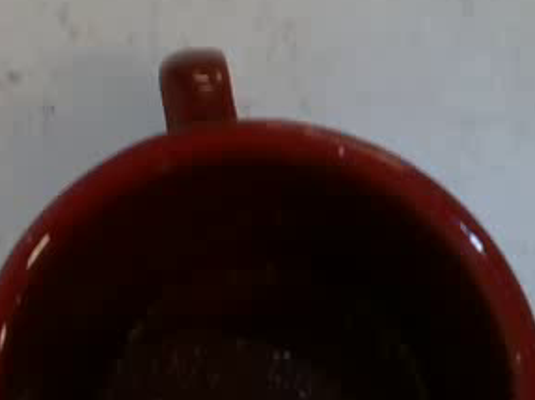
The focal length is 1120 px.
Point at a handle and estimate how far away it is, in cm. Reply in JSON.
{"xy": [194, 75], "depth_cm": 23.4}
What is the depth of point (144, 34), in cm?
29.7
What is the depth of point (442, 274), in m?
0.208
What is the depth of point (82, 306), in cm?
23.1
